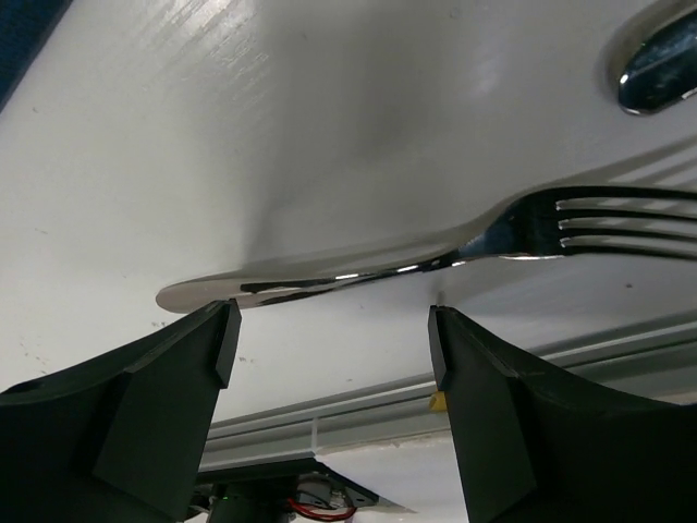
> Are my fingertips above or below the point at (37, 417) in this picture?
above
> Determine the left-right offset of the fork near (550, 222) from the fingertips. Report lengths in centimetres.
6.2 to the right
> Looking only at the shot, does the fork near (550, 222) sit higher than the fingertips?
yes
